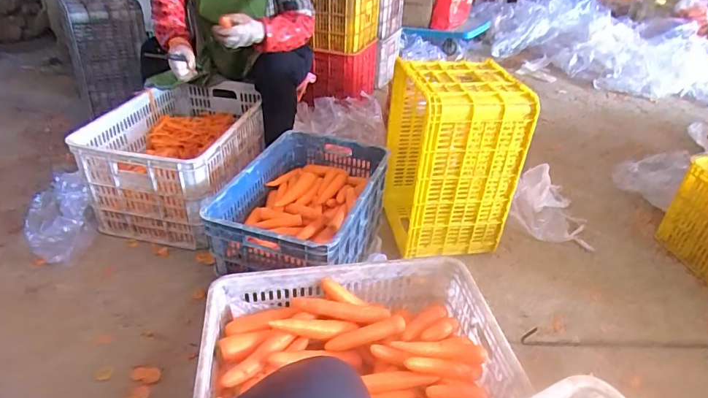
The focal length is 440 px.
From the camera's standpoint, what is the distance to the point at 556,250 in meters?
1.483

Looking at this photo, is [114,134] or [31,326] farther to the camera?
[114,134]

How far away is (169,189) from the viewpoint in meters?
1.265

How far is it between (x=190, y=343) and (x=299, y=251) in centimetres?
35.8

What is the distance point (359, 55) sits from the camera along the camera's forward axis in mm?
2195

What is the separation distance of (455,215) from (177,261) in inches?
33.09

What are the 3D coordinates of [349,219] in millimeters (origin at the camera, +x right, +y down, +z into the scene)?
(-10, 50, 1081)

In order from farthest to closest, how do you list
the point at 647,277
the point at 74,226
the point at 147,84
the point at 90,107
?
1. the point at 90,107
2. the point at 147,84
3. the point at 647,277
4. the point at 74,226

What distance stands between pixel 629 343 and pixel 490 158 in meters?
0.616

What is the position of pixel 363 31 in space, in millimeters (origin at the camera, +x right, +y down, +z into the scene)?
(51, -862, 2280)

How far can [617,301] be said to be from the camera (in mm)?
1312

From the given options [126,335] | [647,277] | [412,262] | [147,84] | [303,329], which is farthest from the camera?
[147,84]

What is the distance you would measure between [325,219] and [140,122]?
2.601ft

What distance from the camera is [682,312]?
1.280 metres

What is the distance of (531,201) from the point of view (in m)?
1.635

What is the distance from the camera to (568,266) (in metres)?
1.421

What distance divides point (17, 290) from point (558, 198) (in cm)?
181.1

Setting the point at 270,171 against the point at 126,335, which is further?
the point at 270,171

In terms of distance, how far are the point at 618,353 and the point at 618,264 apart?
38.2 cm

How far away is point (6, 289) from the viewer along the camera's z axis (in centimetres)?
122.3

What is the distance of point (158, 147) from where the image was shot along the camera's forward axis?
1579 mm

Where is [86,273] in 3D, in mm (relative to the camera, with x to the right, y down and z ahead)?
(-763, 213, 1259)
